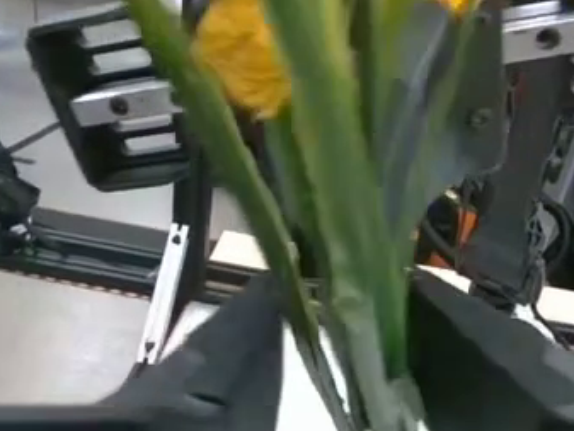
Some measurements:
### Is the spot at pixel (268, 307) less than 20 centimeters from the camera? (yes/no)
Yes

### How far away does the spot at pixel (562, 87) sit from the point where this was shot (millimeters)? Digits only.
154

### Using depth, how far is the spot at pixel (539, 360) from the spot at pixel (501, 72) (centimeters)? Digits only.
8.0

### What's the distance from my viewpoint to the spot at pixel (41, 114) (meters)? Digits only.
3.563

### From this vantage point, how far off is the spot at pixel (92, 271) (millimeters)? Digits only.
683

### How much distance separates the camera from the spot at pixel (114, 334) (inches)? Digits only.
72.4

